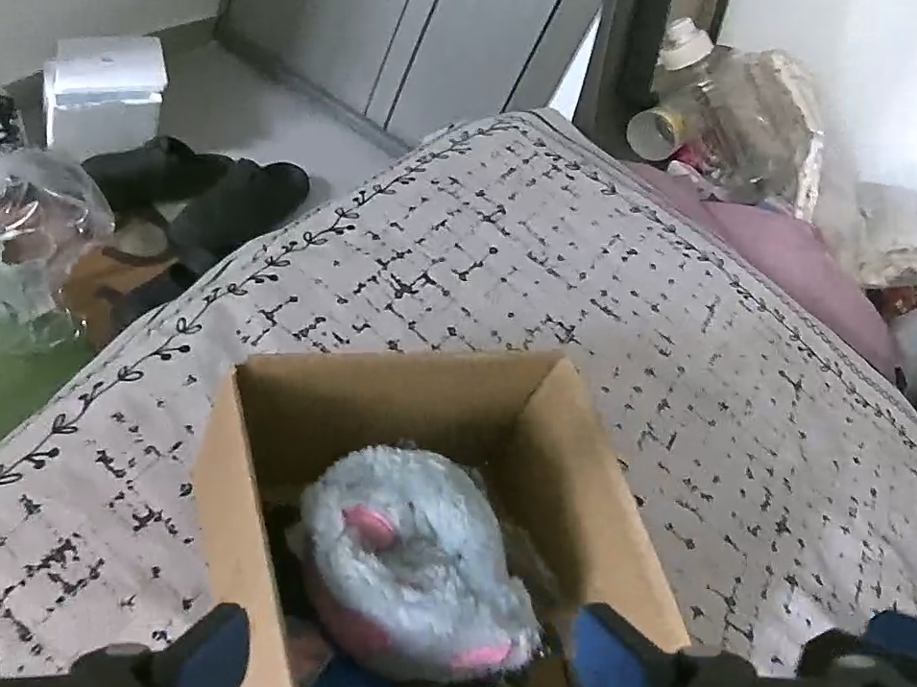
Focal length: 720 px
| the grey plush toy at 415,565 physical width | 81 millimetres |
| the cardboard box at 232,536 distance from viewpoint | 270 millimetres |
| dist the grey plush toy at 415,565 to the cardboard box at 232,536 | 72 millimetres |
